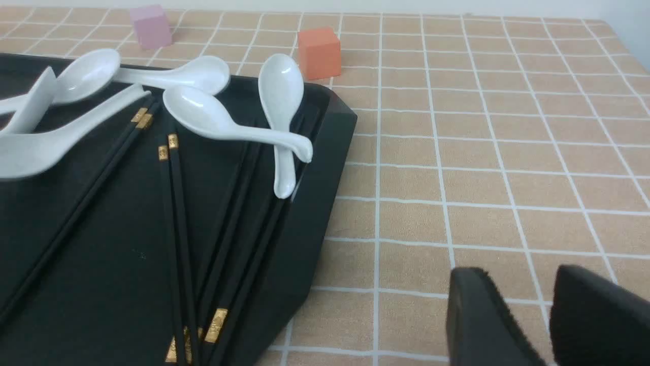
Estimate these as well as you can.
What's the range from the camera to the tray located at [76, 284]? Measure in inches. 11.2 in.
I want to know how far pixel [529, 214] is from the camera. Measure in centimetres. 32.6 cm.
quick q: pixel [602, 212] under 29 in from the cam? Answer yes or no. Yes.
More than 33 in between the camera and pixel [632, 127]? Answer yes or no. No.
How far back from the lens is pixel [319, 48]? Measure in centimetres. 46.0 cm.
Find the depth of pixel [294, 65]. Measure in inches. 16.8 in.
